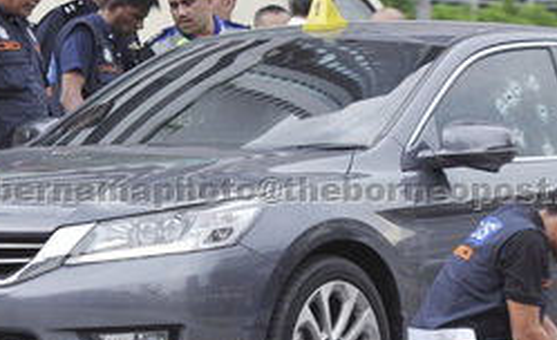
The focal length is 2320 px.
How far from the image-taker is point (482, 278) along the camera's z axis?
338 inches

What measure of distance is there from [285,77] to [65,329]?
5.98 ft

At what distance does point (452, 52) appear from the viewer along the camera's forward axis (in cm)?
949

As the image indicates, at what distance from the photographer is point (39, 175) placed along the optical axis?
27.9ft

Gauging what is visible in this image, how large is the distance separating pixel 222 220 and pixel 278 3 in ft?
29.4

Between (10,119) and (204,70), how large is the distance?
1.36 metres

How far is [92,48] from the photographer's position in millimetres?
11516

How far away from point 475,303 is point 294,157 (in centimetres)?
87

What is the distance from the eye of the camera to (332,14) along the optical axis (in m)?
10.2

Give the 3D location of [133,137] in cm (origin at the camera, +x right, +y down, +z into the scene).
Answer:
(-58, -13, 933)

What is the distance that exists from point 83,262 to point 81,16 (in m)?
3.85

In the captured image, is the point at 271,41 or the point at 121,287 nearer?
the point at 121,287

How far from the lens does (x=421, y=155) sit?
8.95m

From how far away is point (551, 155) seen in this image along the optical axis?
974 cm

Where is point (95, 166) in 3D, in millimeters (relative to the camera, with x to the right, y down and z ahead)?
(-680, -12, 8638)

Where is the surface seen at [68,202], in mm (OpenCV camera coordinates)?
(-744, 115, 8240)

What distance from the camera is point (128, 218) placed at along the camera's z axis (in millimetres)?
8142

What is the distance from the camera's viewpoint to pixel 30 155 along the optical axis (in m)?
9.07

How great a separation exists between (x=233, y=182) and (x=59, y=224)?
673 millimetres

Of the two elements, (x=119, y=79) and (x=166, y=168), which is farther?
(x=119, y=79)
